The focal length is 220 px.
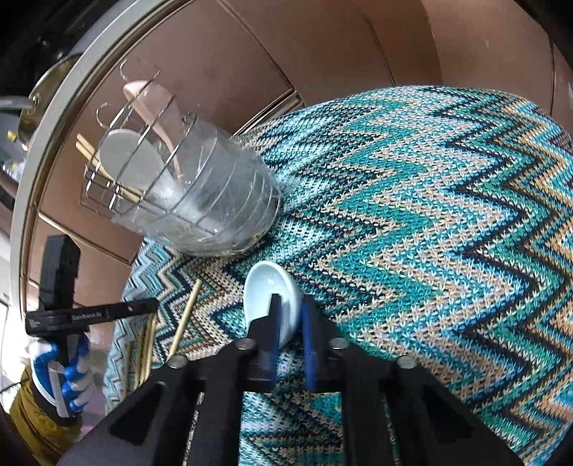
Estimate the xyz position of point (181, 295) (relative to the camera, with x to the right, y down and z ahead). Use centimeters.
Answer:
(-11.1, 5.2, 19.9)

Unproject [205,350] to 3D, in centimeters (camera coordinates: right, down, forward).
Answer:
(-6.9, 8.6, 15.3)

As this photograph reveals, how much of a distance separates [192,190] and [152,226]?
2.34 inches

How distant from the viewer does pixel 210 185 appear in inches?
4.74

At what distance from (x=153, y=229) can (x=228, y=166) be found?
83 mm

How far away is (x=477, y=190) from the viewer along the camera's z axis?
3.70 inches

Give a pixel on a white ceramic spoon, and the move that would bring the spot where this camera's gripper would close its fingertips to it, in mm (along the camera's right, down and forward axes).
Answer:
(265, 287), offset (-17, -11, 0)

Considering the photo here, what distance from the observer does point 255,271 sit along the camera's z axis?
0.132 meters

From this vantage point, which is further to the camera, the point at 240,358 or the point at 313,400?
the point at 313,400

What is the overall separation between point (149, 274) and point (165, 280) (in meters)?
0.065

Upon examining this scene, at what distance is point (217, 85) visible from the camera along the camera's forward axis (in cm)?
31.7

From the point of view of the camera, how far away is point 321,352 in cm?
7.4

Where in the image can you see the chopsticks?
(147, 341)

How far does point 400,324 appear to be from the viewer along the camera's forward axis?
0.309ft

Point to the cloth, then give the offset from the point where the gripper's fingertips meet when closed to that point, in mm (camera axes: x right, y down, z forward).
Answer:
(430, 251), offset (72, -32, -29)

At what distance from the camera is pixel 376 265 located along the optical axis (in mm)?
114

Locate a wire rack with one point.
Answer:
[118,169]

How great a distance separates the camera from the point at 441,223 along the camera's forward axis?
0.102 metres

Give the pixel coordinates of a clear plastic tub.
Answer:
(215, 208)

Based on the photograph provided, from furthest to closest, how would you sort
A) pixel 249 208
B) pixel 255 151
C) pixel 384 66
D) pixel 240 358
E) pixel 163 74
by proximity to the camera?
pixel 384 66 → pixel 163 74 → pixel 255 151 → pixel 249 208 → pixel 240 358

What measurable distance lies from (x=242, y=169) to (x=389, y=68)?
0.605m

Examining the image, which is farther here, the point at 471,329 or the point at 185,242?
the point at 185,242
